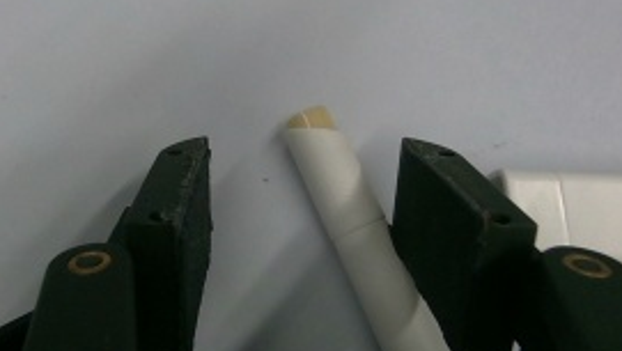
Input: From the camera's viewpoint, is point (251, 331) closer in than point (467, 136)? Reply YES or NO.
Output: YES.
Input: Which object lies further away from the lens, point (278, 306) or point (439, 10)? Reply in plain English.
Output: The more distant is point (439, 10).
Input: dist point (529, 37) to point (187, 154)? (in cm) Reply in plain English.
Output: It's about 10.5 centimetres.
